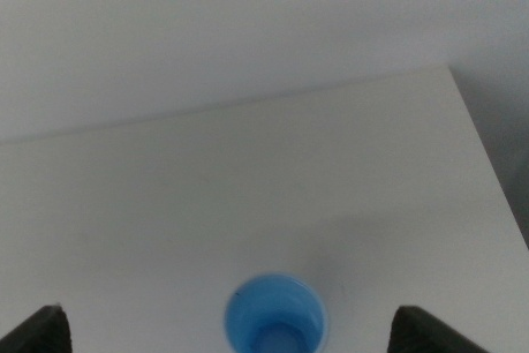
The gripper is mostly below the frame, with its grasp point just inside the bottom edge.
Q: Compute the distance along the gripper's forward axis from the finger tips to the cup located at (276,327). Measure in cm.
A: Roughly 26.6 centimetres ahead of the tips.
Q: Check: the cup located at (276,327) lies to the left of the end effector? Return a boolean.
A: false
